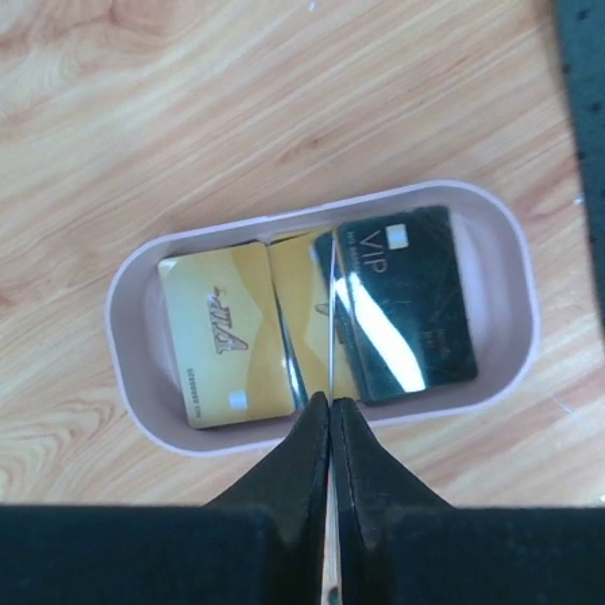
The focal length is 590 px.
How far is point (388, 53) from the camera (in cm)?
28.7
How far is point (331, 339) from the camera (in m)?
0.284
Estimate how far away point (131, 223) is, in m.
0.303
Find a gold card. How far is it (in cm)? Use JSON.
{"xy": [219, 280], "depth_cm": 28.6}
